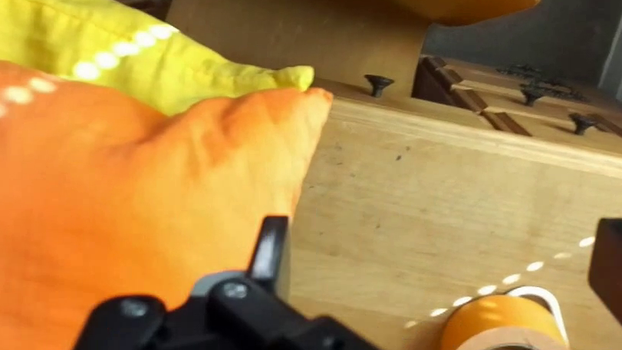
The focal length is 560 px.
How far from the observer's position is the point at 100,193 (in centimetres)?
30.0

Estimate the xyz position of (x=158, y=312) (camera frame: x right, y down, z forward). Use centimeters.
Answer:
(-2.9, 2.6, 10.9)

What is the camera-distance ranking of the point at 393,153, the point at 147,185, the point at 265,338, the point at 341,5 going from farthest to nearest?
the point at 341,5 → the point at 393,153 → the point at 147,185 → the point at 265,338

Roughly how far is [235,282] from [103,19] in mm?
388

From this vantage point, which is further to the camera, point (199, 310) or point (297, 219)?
point (297, 219)

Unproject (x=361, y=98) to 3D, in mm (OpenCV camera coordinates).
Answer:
(49, -74, 543)

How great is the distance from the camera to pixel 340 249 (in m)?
0.528

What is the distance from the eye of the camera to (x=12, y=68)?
34.0 cm

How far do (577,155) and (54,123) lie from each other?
42.1 cm

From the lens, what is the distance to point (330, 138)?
493mm

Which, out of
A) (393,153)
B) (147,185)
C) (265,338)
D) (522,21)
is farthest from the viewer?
(522,21)

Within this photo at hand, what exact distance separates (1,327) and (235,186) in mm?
141

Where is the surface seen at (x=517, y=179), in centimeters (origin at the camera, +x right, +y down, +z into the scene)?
(18.6, 0.4, 50.0)

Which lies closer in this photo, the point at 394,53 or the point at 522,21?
the point at 394,53

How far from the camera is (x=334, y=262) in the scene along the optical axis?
1.748 ft

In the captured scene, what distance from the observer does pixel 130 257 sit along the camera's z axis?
0.983 feet

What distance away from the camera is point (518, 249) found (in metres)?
0.524

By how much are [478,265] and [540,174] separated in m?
0.104

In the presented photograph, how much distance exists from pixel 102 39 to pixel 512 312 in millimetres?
422

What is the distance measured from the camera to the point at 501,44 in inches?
47.04

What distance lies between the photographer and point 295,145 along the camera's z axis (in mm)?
355

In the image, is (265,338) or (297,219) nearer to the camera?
(265,338)

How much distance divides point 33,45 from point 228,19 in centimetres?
41.4
